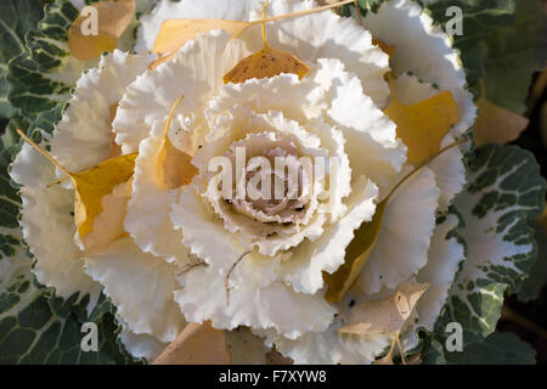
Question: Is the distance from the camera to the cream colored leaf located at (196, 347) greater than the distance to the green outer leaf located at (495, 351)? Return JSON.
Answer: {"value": false}

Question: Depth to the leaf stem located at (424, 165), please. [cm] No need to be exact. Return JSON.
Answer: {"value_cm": 40}

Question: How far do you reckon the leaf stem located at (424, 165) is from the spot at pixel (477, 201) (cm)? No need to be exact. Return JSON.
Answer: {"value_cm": 8}

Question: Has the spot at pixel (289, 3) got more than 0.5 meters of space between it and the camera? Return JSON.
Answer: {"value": false}

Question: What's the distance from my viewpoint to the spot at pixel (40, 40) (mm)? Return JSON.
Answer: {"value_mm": 431}

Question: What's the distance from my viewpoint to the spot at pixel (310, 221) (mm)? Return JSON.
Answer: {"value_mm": 384}

